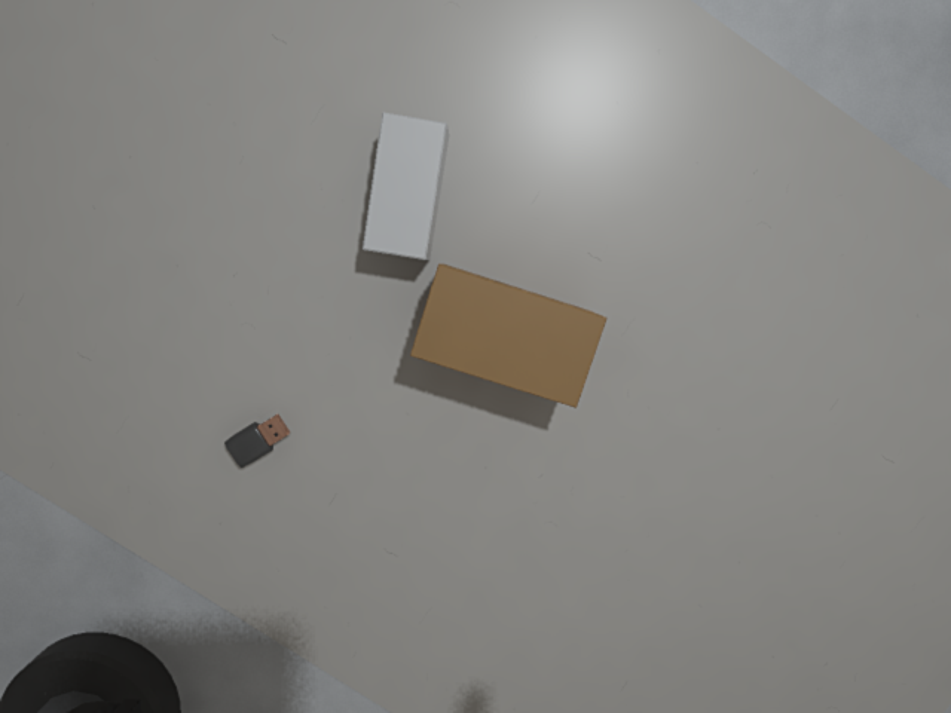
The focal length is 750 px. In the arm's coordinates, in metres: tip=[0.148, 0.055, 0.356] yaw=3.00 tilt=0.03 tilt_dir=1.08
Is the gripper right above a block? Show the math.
Block: at (507, 334)
Where the gripper would land: (491, 367)
Gap right in the image ≈ 0.006 m
Gap up in the image ≈ 0.022 m
Image right, in the arm's axes = (cos(yaw), sin(yaw)) = (cos(3.00), sin(3.00)) = (-0.990, 0.141)
Image up, in the arm's axes = (-sin(yaw), cos(yaw)) = (-0.141, -0.990)
Move = gap right · image right + gap up · image up = 0.006 · (-0.990, 0.141) + 0.022 · (-0.141, -0.990) = (-0.009, -0.021) m
Goal = tip + move = (0.148, 0.055) + (-0.009, -0.021) = (0.139, 0.034) m
Distance to move = √((-0.009)² + (-0.021)²) = 0.023 m
Lined up (within 0.02 m)? 0.023 ≥ 0.02, so no
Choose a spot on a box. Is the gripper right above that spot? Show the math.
Box: at (406, 186)
Where the gripper would land: (491, 367)
Gap right in the image ≈ -0.040 m
Gap up in the image ≈ 0.088 m
Image right, in the arm's axes = (cos(yaw), sin(yaw)) = (cos(3.00), sin(3.00)) = (-0.990, 0.141)
Image up, in the arm's axes = (-sin(yaw), cos(yaw)) = (-0.141, -0.990)
Move = gap right · image right + gap up · image up = -0.040 · (-0.990, 0.141) + 0.088 · (-0.141, -0.990) = (0.027, -0.093) m
Goal = tip + move = (0.148, 0.055) + (0.027, -0.093) = (0.175, -0.038) m
Distance to move = √(0.027² + (-0.093)²) = 0.097 m
Lined up (within 0.02 m)? 0.097 ≥ 0.02, so no
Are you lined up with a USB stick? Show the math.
USB stick: at (256, 440)
Where the gripper would land: (491, 367)
Gap right in the image ≈ -0.121 m
Gap up in the image ≈ -0.036 m
Image right, in the arm's axes = (cos(yaw), sin(yaw)) = (cos(3.00), sin(3.00)) = (-0.990, 0.141)
Image up, in the arm's axes = (-sin(yaw), cos(yaw)) = (-0.141, -0.990)
Move = gap right · image right + gap up · image up = -0.121 · (-0.990, 0.141) + (-0.036) · (-0.141, -0.990) = (0.125, 0.019) m
Goal = tip + move = (0.148, 0.055) + (0.125, 0.019) = (0.273, 0.074) m
Distance to move = √(0.125² + 0.019²) = 0.126 m
Lined up (within 0.02 m)? 0.126 ≥ 0.02, so no
